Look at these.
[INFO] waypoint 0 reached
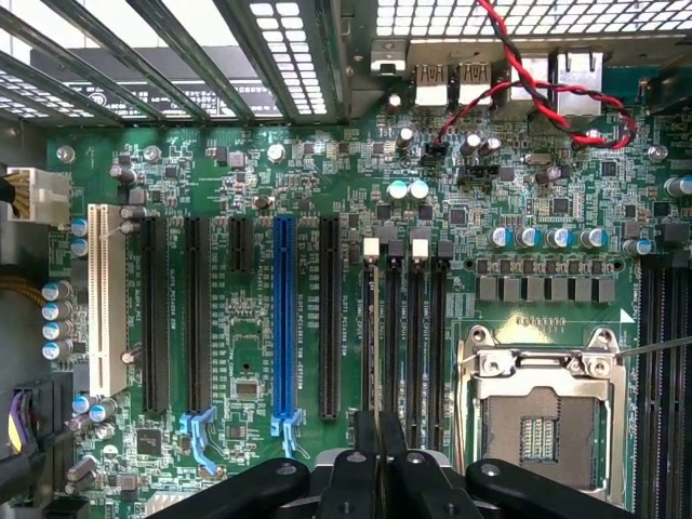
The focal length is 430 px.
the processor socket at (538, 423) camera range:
19.2 centimeters
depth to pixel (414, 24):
14.7 centimeters
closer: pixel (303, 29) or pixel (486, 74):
pixel (303, 29)
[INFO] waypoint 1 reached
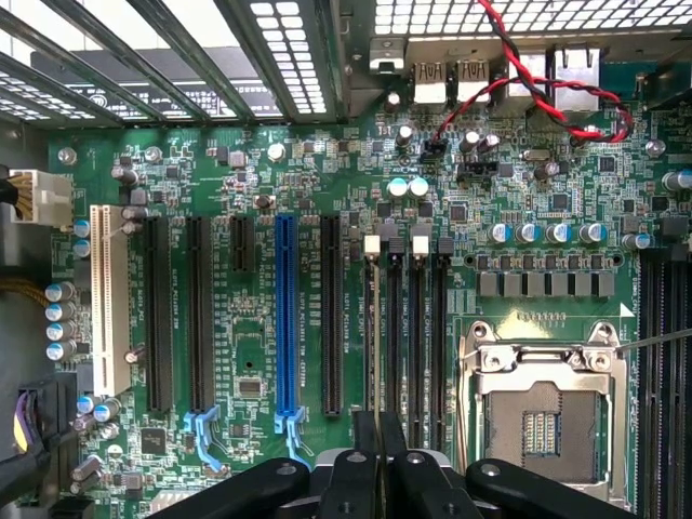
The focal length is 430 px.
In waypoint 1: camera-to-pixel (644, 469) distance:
19.2 centimeters
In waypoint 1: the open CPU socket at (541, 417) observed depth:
19.3 centimeters
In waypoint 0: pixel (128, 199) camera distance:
19.7 centimeters
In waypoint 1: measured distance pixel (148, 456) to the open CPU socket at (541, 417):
18.7 centimeters
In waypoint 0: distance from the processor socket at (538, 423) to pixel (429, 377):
5.3 centimeters
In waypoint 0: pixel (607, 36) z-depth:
15.3 centimeters
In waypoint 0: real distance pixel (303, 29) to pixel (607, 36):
11.7 centimeters
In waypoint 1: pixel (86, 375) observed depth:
20.3 centimeters
